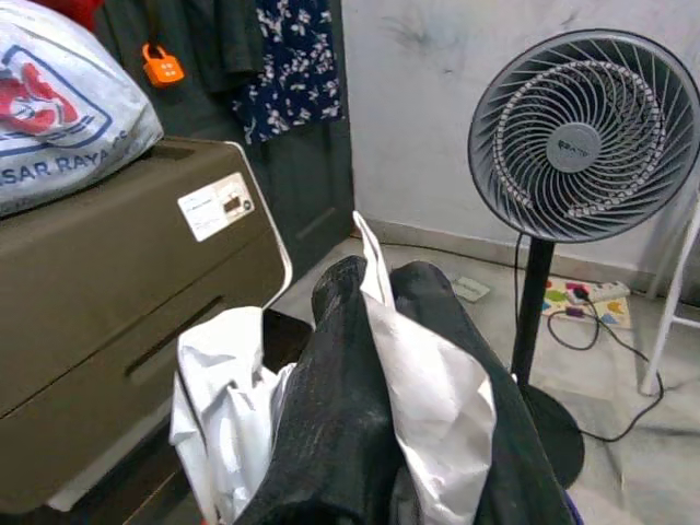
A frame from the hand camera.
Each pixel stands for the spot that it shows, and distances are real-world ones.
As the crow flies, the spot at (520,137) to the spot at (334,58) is 82.7 cm.
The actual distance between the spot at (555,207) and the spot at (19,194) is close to 61.3 cm.
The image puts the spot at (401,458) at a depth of 6.0 cm.
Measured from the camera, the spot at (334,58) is 125.2 cm away.
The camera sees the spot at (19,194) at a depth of 43.1 cm.
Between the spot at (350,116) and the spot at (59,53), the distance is 115.4 cm.
